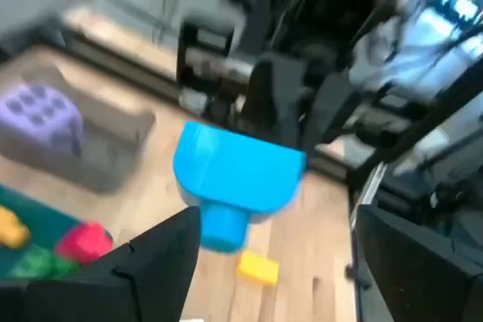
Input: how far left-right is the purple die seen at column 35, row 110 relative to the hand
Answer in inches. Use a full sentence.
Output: The lateral move that lines the hand up with the purple die seen at column 35, row 110 is 11.7 in to the left.
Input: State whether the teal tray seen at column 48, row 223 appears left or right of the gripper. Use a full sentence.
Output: To reach the teal tray seen at column 48, row 223, the hand has to go left.
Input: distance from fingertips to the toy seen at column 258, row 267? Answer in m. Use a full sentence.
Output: The straight-line distance between the gripper tips and the toy seen at column 258, row 267 is 0.373 m.
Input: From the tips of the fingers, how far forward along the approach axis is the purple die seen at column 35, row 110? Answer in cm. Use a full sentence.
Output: The forward distance from the fingertips along the approach axis to the purple die seen at column 35, row 110 is 28.2 cm.
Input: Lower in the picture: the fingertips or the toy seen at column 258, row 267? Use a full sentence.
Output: The toy seen at column 258, row 267 is lower in the picture.
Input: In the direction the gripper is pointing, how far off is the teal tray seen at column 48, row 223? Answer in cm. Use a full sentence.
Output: Looking down the gripper's axis, the fingertips are behind the teal tray seen at column 48, row 223 by 20.9 cm.
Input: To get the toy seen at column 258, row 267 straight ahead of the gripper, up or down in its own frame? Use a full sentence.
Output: In the gripper frame, pointing straight at the toy seen at column 258, row 267 requires the gripper to move down.
